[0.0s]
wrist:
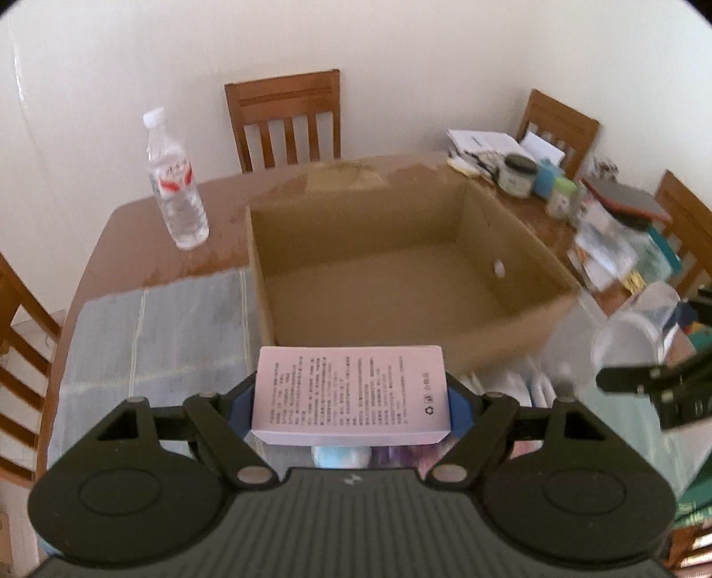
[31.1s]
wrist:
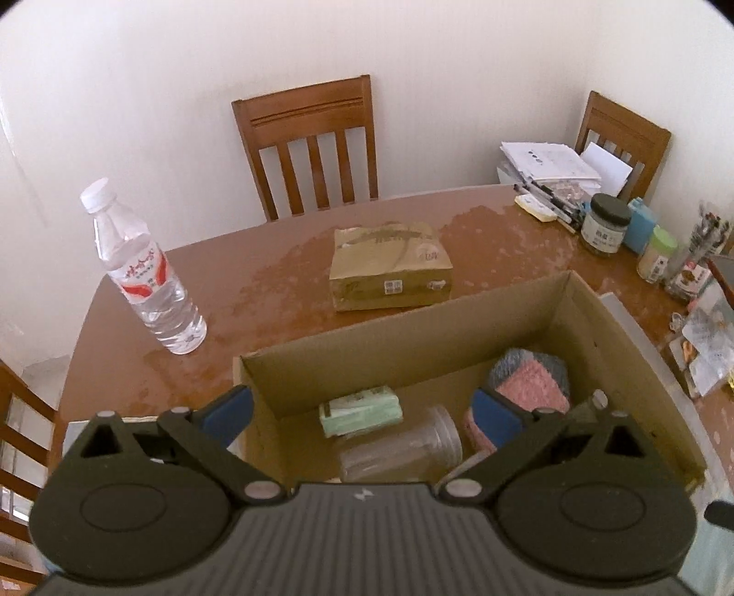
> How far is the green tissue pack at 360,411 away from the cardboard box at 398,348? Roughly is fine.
6 cm
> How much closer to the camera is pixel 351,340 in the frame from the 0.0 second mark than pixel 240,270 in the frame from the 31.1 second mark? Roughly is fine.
10 cm
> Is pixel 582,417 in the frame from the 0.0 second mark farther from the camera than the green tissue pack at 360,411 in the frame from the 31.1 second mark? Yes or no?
no
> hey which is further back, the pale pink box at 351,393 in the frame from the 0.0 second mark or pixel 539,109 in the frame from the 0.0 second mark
pixel 539,109 in the frame from the 0.0 second mark
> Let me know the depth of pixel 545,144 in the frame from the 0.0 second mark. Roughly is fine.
108 cm
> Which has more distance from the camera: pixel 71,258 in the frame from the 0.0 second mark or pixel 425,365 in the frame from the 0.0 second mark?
pixel 71,258 in the frame from the 0.0 second mark
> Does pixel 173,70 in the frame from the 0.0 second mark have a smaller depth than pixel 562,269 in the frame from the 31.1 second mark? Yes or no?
no
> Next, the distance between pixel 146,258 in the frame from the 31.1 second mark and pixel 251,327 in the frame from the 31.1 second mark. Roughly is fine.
15 cm
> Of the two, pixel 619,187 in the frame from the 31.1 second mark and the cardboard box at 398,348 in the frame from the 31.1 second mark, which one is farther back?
pixel 619,187 in the frame from the 31.1 second mark
